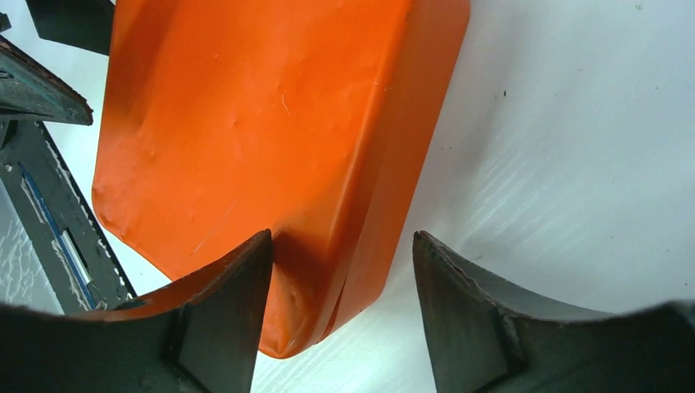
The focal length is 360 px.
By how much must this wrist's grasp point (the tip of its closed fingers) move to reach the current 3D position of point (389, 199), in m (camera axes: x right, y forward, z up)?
(0.021, 0.005, 0.016)

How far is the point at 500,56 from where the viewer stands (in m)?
0.162

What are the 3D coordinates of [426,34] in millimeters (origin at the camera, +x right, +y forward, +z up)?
(29, 129, 60)

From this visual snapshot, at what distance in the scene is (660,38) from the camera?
0.134 meters

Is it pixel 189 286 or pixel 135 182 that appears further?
pixel 135 182

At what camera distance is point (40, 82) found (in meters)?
0.172

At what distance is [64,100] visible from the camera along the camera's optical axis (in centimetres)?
17.8

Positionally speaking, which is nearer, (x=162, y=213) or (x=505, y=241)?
(x=505, y=241)

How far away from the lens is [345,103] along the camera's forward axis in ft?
0.427

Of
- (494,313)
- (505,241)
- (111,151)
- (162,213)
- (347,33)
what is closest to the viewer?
(494,313)

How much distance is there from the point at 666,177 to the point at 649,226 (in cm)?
2.0

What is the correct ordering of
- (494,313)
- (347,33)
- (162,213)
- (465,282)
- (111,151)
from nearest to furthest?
1. (494,313)
2. (465,282)
3. (347,33)
4. (162,213)
5. (111,151)

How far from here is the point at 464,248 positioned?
0.174 m

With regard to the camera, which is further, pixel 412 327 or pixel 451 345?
pixel 412 327

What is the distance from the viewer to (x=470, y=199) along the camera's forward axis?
171mm

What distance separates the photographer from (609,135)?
0.470 ft

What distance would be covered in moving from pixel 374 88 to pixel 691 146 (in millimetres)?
121

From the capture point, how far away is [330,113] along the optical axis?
13.4cm

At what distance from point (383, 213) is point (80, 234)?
35.6 centimetres

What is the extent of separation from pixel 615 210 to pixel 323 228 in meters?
0.119

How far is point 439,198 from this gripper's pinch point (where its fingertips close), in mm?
59

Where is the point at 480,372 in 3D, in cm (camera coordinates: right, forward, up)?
(2.9, 7.6, -3.8)

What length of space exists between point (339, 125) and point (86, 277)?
36.4 cm

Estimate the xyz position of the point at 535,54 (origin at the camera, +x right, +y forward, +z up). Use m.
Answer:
(0.083, 0.154, 0.063)

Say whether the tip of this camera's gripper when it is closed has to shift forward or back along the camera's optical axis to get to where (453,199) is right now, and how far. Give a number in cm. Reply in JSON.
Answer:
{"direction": "forward", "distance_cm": 2.6}

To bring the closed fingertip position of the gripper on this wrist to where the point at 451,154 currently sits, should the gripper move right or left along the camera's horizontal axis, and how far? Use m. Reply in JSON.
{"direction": "right", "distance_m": 0.054}

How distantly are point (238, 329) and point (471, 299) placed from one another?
0.065 metres
